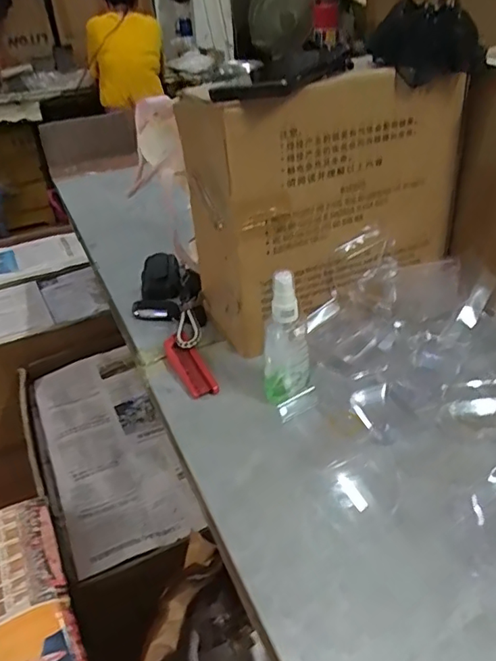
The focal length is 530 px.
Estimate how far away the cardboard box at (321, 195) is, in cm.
61.0
